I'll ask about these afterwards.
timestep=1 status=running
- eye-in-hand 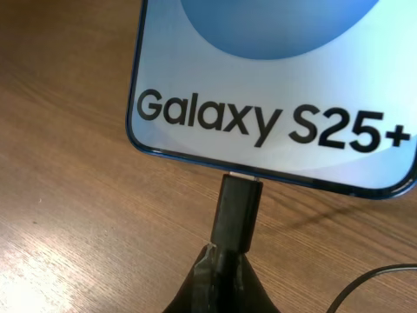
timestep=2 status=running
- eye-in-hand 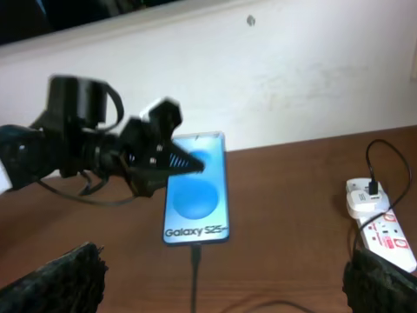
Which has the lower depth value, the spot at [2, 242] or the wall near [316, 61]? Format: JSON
{"answer": "wall near [316, 61]"}
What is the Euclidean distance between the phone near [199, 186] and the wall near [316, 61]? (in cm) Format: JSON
{"answer_cm": 45}
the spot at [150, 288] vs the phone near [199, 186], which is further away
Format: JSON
{"answer": "spot at [150, 288]"}
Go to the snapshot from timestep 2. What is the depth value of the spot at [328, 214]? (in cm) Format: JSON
{"answer_cm": 56}
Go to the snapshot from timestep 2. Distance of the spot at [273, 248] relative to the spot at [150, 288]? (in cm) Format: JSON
{"answer_cm": 25}
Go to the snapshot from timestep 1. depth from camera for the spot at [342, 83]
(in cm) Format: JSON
{"answer_cm": 6}
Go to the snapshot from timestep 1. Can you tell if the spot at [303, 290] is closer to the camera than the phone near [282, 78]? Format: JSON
{"answer": false}
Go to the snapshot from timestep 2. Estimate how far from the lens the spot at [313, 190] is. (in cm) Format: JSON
{"answer_cm": 62}
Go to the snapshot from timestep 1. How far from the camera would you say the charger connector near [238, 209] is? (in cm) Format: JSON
{"answer_cm": 8}
